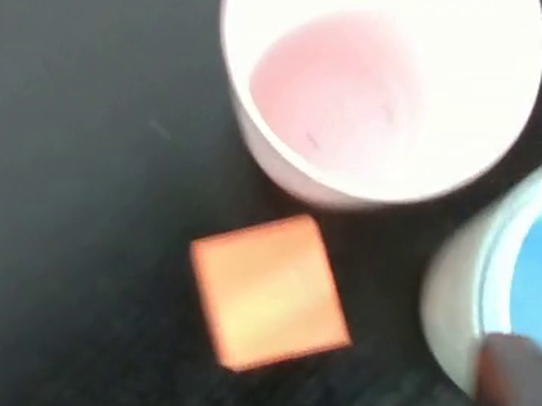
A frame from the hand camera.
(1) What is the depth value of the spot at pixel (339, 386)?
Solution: 32.9 cm
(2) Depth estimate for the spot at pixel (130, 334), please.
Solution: 32.6 cm
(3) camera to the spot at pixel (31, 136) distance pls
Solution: 33.7 cm
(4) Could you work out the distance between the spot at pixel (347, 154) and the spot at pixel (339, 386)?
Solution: 8.3 cm
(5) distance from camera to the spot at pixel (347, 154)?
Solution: 34.4 cm
